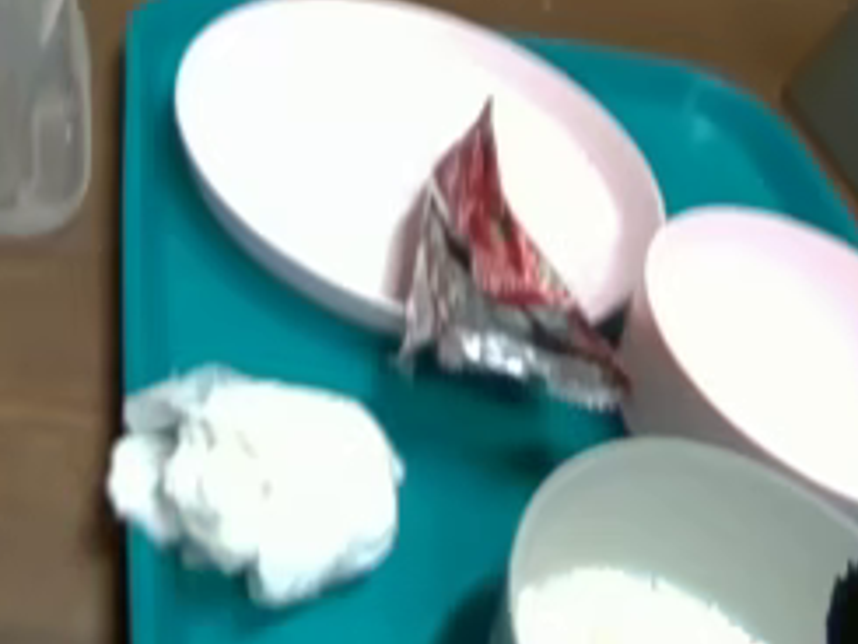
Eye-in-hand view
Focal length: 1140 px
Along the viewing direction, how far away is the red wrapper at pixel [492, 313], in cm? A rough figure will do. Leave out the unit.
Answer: 32
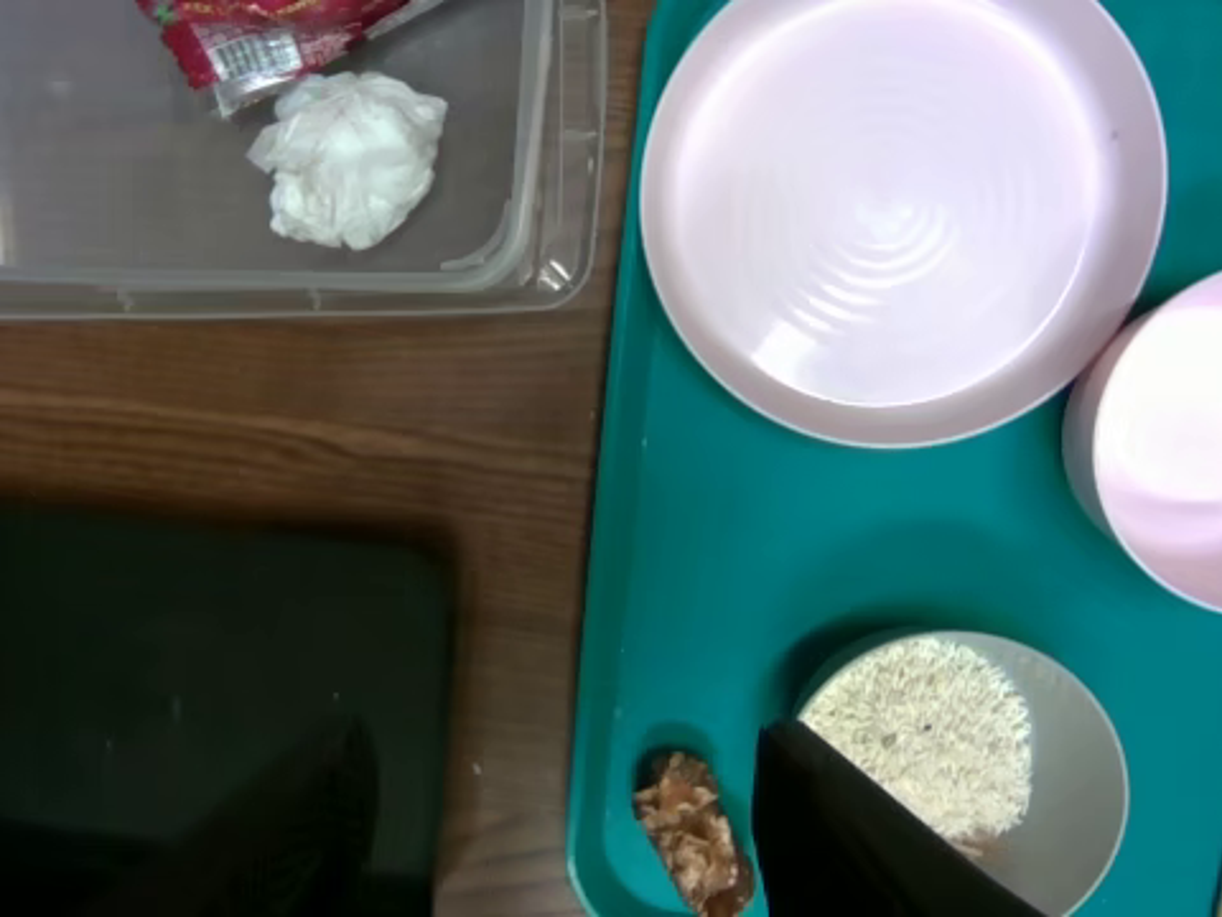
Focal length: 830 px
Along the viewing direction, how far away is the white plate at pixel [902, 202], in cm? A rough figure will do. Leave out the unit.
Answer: 32
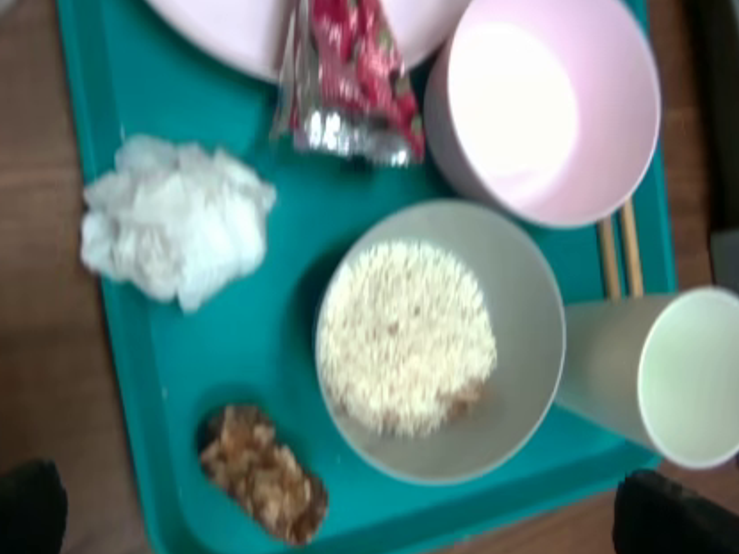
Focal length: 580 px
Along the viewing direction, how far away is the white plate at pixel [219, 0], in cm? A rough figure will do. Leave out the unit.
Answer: 26
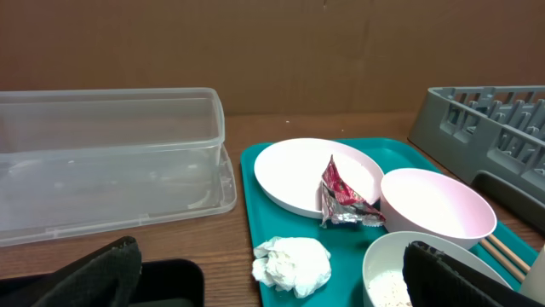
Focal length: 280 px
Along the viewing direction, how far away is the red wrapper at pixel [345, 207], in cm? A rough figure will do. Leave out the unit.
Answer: 30
